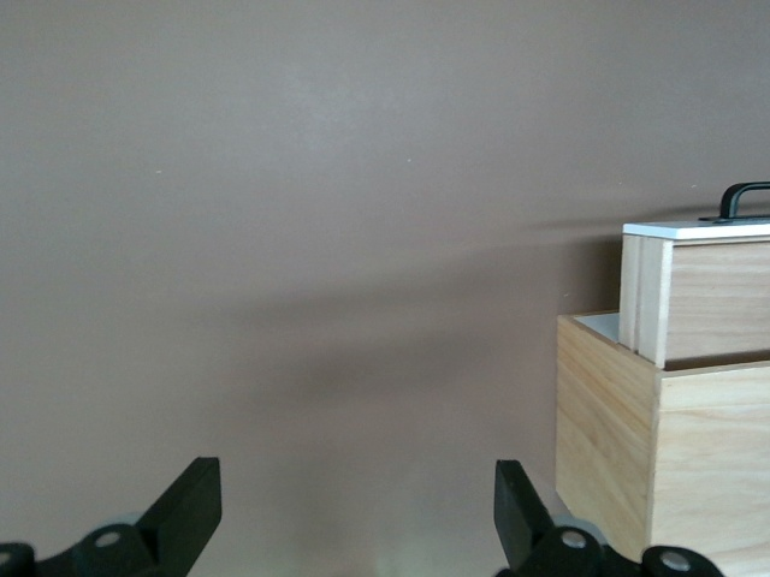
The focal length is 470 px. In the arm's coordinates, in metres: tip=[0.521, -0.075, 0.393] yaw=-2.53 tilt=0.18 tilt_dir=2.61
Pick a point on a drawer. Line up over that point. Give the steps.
Drawer: pixel (710, 296)
Where the gripper would land: (354, 264)
Error right in the image: about 0.345 m
Error up in the image: about -0.020 m
Image right, in the arm's axes = (cos(yaw), sin(yaw)) = (cos(-2.53), sin(-2.53)) = (-0.819, -0.574)
Image up, in the arm's axes = (-sin(yaw), cos(yaw)) = (0.574, -0.819)
Move = error right * image right + error up * image up = 0.345 * (-0.819, -0.574) + (-0.020) * (0.574, -0.819) = (-0.294, -0.182) m
Goal = tip + move = (0.521, -0.075) + (-0.294, -0.182) = (0.227, -0.257) m
Length of the move = sqrt((-0.294)^2 + (-0.182)^2) = 0.346 m
Lined up to begin with (within 0.02 m)? 0.346 >= 0.02, so no
